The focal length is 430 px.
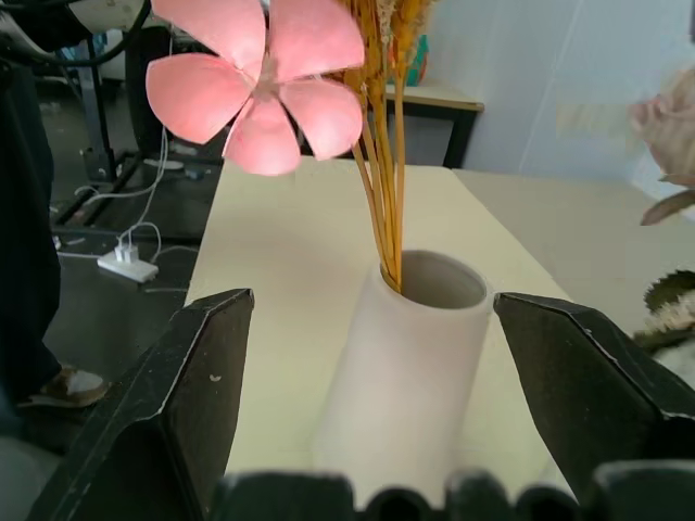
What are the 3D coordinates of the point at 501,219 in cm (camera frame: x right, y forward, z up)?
(23.6, 64.3, 6.0)

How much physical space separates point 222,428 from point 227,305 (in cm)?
2.2

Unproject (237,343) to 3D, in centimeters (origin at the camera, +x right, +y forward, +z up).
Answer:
(-2.2, 8.7, -1.7)

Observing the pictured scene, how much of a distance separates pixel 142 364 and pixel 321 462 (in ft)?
0.673

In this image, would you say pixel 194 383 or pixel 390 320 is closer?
pixel 194 383

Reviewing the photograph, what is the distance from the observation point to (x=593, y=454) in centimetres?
6.9

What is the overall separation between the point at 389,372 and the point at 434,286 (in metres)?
0.053

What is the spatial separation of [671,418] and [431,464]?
0.174 m

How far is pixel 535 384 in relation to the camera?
8.6 centimetres

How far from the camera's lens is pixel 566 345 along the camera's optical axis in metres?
0.075

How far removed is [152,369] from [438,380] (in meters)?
0.146

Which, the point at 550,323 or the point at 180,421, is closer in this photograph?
the point at 180,421

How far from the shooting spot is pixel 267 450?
252 mm

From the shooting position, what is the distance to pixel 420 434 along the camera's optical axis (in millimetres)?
200

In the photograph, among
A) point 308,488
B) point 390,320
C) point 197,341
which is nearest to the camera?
point 308,488

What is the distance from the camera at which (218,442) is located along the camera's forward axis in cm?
7.3

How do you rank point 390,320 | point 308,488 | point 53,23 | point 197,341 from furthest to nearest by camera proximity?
point 53,23, point 390,320, point 197,341, point 308,488

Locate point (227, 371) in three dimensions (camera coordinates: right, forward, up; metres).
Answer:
(-0.022, 0.080, -0.021)

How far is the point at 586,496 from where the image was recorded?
0.071m

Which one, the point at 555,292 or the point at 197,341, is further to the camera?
the point at 555,292

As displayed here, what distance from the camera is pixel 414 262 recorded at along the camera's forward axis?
0.702 feet

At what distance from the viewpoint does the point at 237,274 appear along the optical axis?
419mm

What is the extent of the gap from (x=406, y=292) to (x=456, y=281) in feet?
0.086
